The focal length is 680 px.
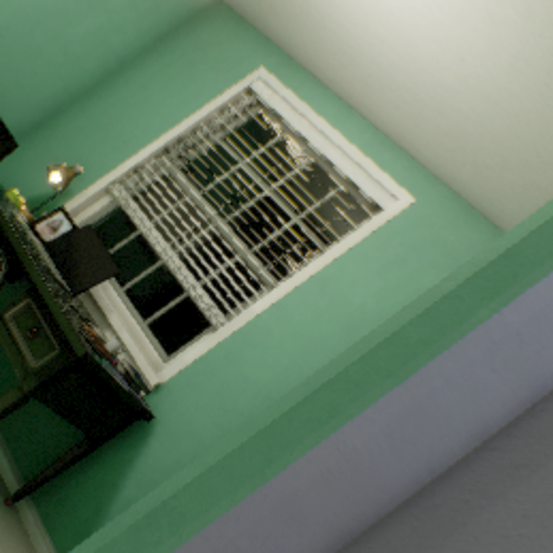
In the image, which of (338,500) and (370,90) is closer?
(338,500)

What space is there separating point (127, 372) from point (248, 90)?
6.28ft

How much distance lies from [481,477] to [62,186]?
312 centimetres

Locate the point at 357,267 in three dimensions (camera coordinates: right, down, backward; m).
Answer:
(0.36, -0.03, -3.26)

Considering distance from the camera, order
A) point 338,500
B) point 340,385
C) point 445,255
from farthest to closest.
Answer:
point 445,255
point 340,385
point 338,500

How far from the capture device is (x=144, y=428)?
3.04 metres

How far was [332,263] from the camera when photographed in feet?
10.8

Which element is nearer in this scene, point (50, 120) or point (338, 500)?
point (338, 500)

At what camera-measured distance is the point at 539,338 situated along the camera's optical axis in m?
0.82

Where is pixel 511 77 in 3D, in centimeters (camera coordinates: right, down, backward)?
(79, -68, -250)

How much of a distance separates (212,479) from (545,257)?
1.56 feet

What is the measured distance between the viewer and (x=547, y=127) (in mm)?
2502

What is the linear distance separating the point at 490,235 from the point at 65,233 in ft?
6.69

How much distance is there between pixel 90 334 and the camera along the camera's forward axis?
2714 millimetres

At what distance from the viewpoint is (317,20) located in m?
3.44

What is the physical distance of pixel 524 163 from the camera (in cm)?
275

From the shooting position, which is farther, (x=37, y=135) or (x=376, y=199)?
(x=37, y=135)

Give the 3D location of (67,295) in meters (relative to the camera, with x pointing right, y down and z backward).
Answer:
(-0.94, 0.09, -2.94)

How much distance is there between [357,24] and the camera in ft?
10.3

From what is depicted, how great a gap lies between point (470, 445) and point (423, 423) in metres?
0.07

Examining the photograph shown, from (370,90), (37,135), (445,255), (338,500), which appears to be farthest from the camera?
(37,135)

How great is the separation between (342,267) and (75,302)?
126 cm

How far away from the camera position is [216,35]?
423cm
